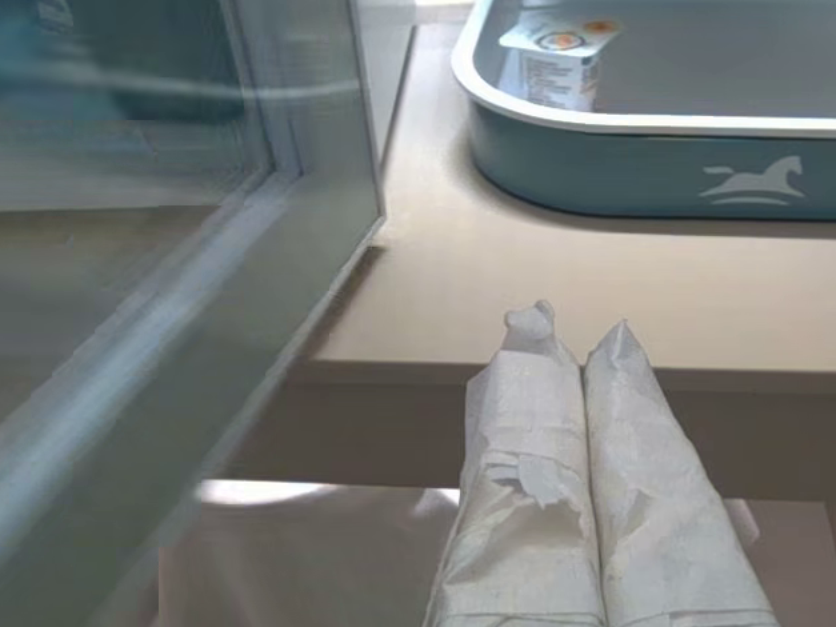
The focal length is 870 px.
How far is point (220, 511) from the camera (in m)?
0.687
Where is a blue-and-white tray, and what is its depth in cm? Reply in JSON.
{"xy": [752, 175], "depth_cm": 46.8}
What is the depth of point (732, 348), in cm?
41.1
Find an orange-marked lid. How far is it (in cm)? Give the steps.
Pixel: (559, 63)
Opposite edges: (499, 44), (595, 67)
Size in pixels = √((595 - 499)² + (67 - 44)²) = 99 px
Physical size ≈ 5.9 cm
Distance from the camera = focal length × physical size / size in pixels = 870 × 5.9 / 99 = 51.8 cm
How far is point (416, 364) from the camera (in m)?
0.415
